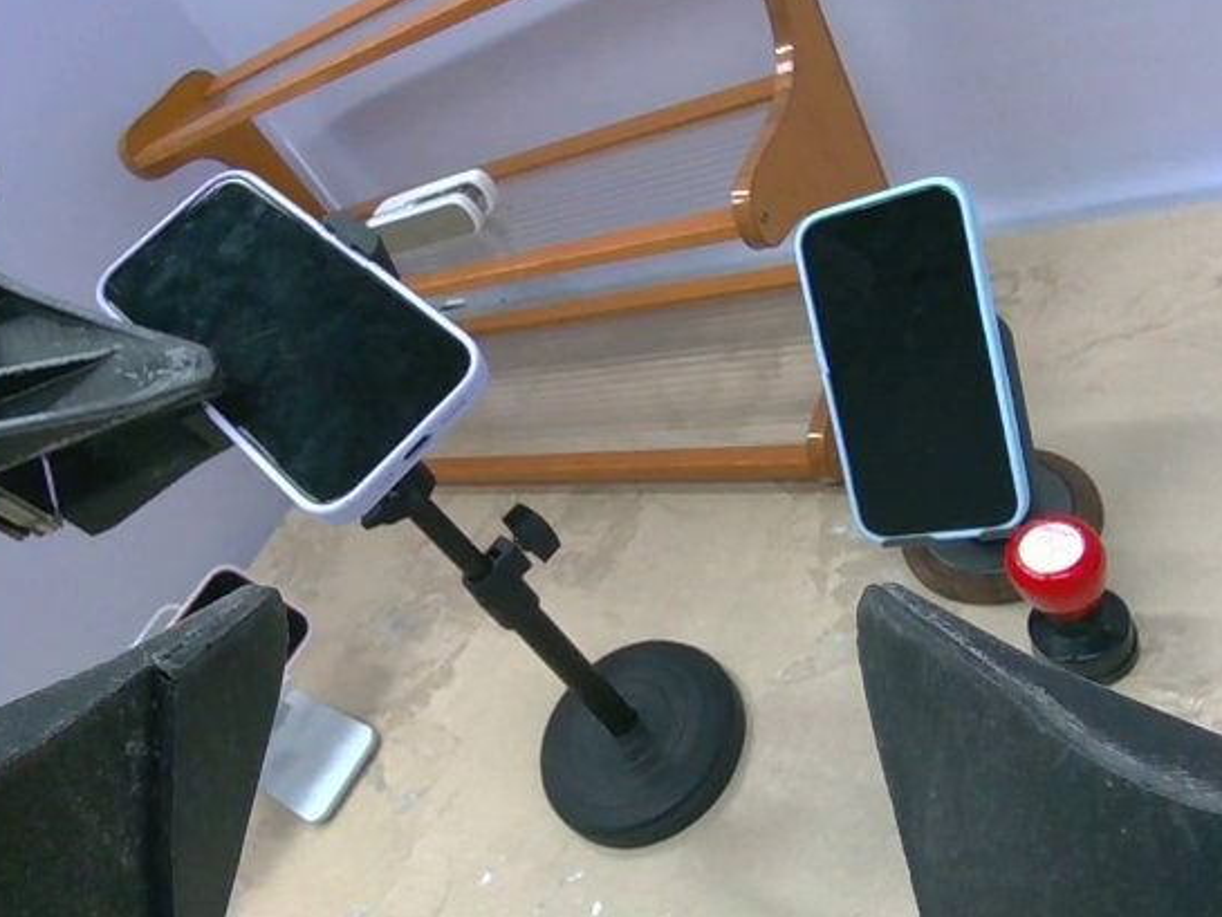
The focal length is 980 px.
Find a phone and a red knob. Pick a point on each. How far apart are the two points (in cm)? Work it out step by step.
Phone: pixel (355, 375), depth ≈ 31.5 cm
Red knob: pixel (1054, 554), depth ≈ 36.8 cm
Gap across the image ≈ 26.0 cm
Depth gap = 36.8 − 31.5 = 5.3 cm
Straight-line distance = √(gap across the image² + depth gap²) = √(26.0² + 5.3²) = 26.5 cm
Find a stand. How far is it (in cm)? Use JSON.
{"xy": [644, 734], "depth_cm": 48.5}
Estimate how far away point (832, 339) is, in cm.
43.0
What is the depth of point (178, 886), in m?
0.109
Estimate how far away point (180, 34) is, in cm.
78.9
